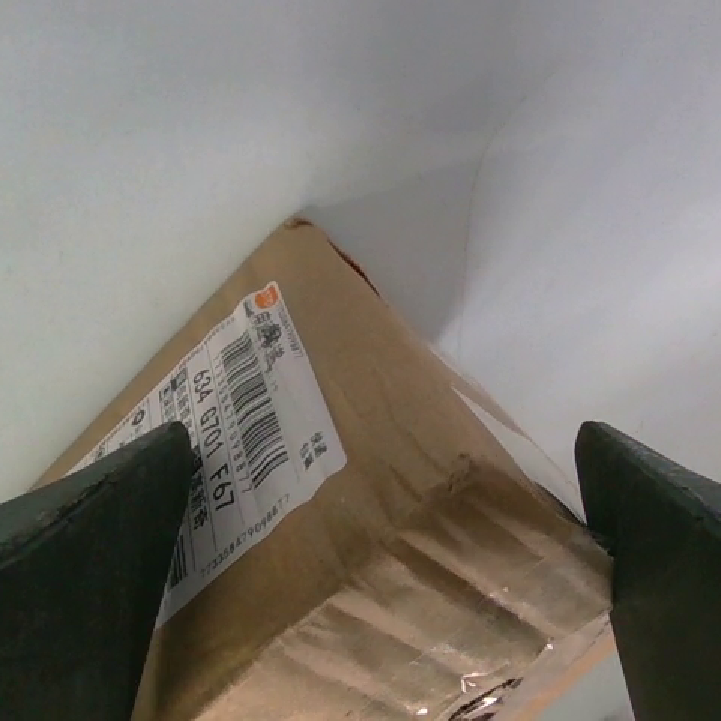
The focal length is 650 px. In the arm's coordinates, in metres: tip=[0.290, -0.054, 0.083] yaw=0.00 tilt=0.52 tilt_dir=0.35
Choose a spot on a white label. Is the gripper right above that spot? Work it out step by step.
White label: at (239, 391)
Spot straight below the gripper: (381, 438)
Gap right in the image ≈ -0.025 m
Gap up in the image ≈ 0.008 m
Image right, in the arm's axes = (cos(yaw), sin(yaw)) = (cos(0.00), sin(0.00)) = (1.000, 0.000)
Image up, in the arm's axes = (-sin(yaw), cos(yaw)) = (0.000, 1.000)
Move = gap right × image right + gap up × image up = -0.025 × (1.000, 0.000) + 0.008 × (0.000, 1.000) = (-0.025, 0.008) m
Goal = tip + move = (0.290, -0.054) + (-0.025, 0.008) = (0.265, -0.046) m
Length of the move = √((-0.025)² + 0.008²) = 0.026 m
Lined up (within 0.02 m)? 0.026 ≥ 0.02, so no
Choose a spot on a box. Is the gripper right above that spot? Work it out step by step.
Box: at (389, 582)
Spot straight below the gripper: (381, 438)
Gap right in the image ≈ -0.020 m
Gap up in the image ≈ 0.018 m (measured parallel to the ground, though from here the point appears below the landing spot)
Image right, in the arm's axes = (cos(yaw), sin(yaw)) = (cos(0.00), sin(0.00)) = (1.000, 0.000)
Image up, in the arm's axes = (-sin(yaw), cos(yaw)) = (0.000, 1.000)
Move = gap right × image right + gap up × image up = -0.020 × (1.000, 0.000) + 0.018 × (0.000, 1.000) = (-0.020, 0.018) m
Goal = tip + move = (0.290, -0.054) + (-0.020, 0.018) = (0.270, -0.036) m
Length of the move = √((-0.020)² + 0.018²) = 0.027 m
Lined up (within 0.02 m)? 0.027 ≥ 0.02, so no
